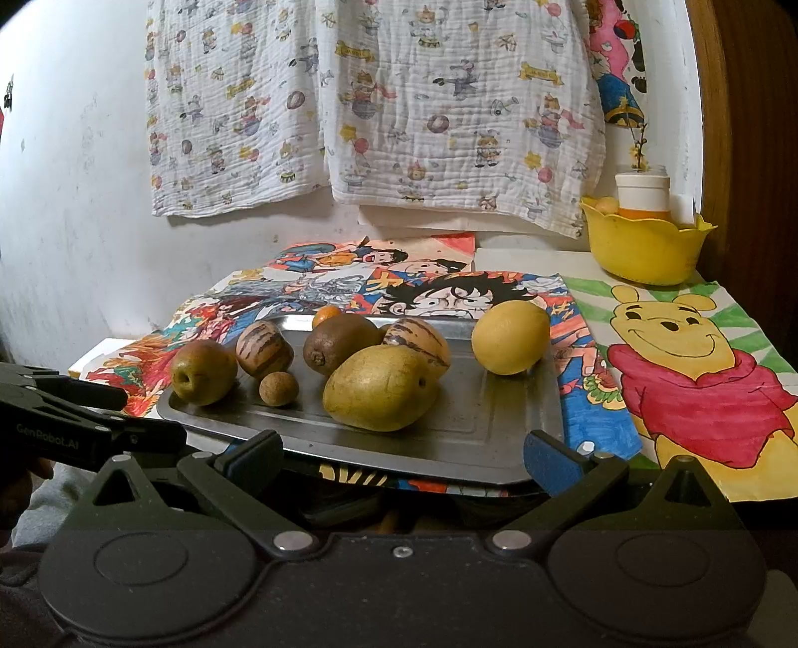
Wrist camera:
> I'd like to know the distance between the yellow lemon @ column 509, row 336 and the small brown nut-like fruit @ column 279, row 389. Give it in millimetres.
173 millimetres or so.
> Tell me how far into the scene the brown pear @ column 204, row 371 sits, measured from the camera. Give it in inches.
Close to 9.9 inches.
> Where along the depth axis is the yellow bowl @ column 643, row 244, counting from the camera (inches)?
15.4 inches, roughly.
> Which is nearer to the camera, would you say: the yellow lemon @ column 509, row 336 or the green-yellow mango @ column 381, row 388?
The green-yellow mango.
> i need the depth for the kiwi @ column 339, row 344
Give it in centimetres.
28.0 centimetres or so.
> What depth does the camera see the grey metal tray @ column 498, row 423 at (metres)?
Close to 0.236 metres.
